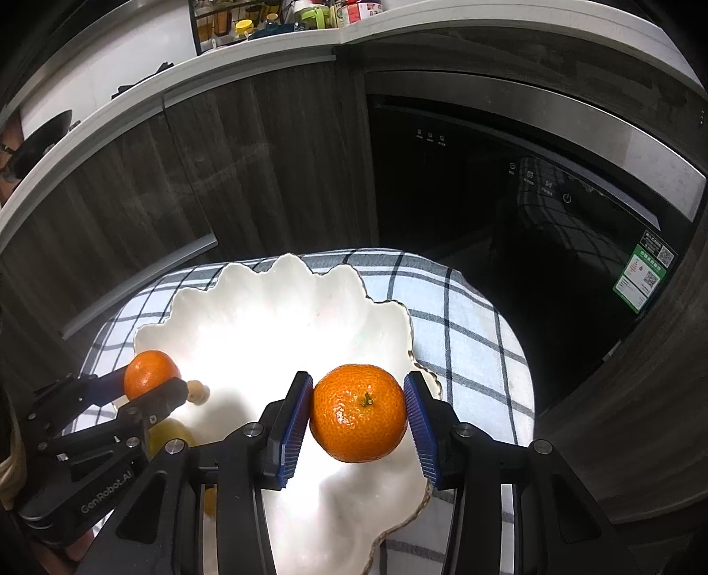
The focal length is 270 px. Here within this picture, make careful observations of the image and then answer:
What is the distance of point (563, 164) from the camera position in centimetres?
20.2

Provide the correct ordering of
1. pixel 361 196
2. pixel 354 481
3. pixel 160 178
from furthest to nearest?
pixel 361 196, pixel 160 178, pixel 354 481

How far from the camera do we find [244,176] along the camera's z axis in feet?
1.63

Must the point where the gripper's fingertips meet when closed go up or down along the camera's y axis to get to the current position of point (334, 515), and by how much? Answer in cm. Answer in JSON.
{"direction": "down", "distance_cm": 10.9}

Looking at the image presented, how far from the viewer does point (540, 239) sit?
11.20 inches

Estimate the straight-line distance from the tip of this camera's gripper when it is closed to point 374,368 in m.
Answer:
0.02

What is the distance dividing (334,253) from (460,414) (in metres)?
0.25

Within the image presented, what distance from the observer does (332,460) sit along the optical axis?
0.601 feet

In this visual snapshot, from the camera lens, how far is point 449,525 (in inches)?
5.43

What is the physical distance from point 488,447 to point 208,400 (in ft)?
0.81

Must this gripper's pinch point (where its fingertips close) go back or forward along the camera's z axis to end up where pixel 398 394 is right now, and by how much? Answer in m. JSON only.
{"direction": "back", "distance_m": 0.020}

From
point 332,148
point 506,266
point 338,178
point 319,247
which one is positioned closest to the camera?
point 506,266

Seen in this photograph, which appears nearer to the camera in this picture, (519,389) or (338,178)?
(519,389)

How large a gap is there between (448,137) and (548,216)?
0.19 meters

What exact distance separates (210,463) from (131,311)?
0.42 metres

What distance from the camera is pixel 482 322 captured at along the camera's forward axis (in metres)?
0.25

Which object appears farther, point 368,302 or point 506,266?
point 506,266

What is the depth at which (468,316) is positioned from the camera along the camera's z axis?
10.13 inches

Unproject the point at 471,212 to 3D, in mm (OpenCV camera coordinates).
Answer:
(179, -146, 387)

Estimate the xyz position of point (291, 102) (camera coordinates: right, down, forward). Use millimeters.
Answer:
(-134, -412, 431)

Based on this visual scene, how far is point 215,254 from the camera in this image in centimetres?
57.7

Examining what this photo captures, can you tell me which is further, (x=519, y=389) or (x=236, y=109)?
(x=236, y=109)

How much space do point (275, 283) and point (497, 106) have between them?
332mm

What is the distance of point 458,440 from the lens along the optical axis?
6.8cm

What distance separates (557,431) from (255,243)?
0.76m

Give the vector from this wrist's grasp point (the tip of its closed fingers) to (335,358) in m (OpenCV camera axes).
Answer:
(-0.020, 0.010, 0.105)

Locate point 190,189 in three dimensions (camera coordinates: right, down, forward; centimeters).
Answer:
(-34.6, -23.9, 45.2)
